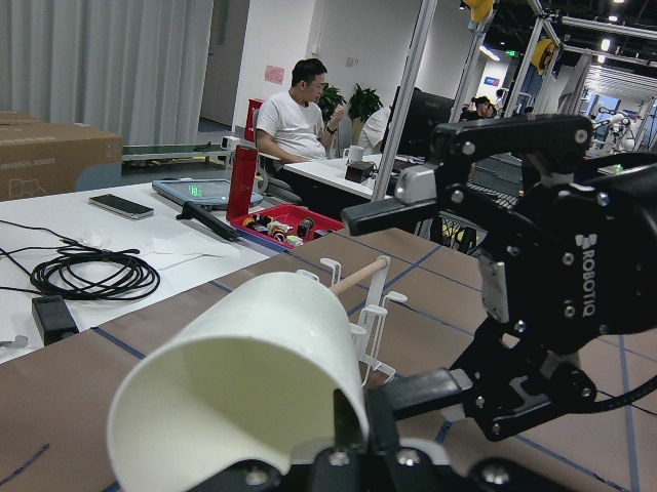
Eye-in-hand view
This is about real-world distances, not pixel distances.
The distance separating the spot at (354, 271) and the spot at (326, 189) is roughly 115.4 centimeters.
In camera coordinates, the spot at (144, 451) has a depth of 15.6 centimeters.
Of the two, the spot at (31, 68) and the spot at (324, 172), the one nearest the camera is the spot at (324, 172).
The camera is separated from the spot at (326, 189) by 217.8 centimeters.
